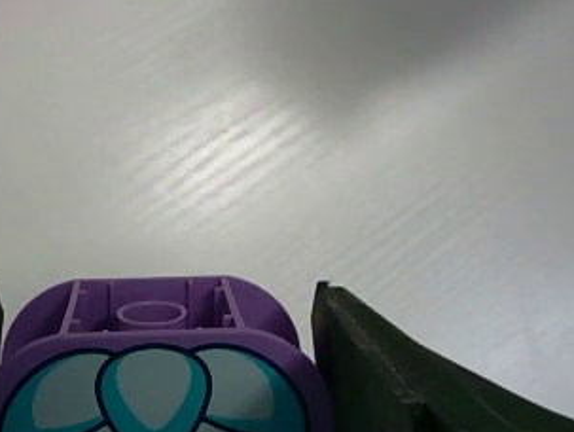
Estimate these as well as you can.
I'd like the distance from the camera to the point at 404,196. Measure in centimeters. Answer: The depth is 28.4 centimeters.
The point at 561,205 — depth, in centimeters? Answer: 29.7 centimeters.
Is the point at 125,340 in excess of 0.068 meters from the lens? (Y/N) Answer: Y
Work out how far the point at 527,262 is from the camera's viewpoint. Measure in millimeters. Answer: Roughly 293 millimeters.
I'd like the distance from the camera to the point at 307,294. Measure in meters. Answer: Approximately 0.275 meters.
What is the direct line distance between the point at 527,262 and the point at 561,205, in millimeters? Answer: Just about 26 millimeters.
